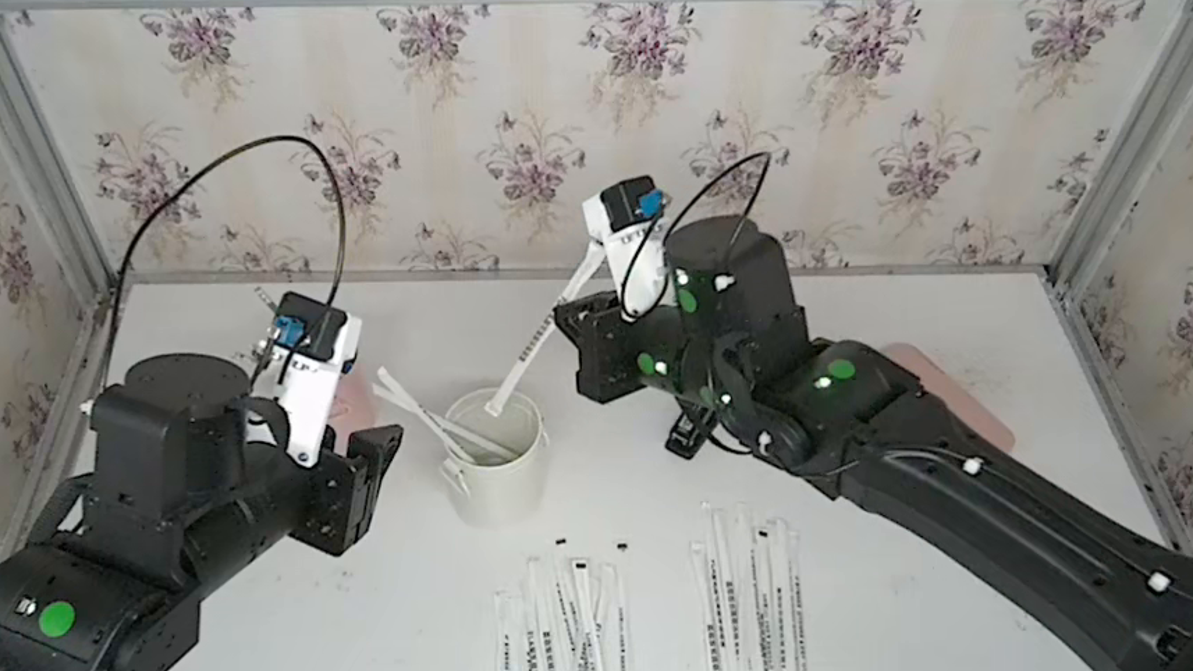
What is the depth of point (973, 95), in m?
1.10
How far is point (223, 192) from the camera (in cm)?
116.0
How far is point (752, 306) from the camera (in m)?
0.58
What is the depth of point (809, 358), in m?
0.61
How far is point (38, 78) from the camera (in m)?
1.06
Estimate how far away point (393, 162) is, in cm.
115.2
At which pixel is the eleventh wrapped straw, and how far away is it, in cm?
(622, 595), 95.7 cm
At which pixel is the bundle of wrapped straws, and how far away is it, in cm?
(472, 444), 97.0 cm
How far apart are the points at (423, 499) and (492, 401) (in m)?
0.18
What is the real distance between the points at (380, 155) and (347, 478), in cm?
65.6
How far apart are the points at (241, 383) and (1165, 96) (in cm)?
102.0
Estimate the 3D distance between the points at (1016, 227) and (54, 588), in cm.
115.3
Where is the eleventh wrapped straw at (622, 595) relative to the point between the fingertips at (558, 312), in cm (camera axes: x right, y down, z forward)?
6.1, 25.6, 16.9
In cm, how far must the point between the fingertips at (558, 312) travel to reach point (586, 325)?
10.9
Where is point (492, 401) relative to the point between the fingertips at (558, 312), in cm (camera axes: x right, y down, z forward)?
-5.8, 7.2, 10.5
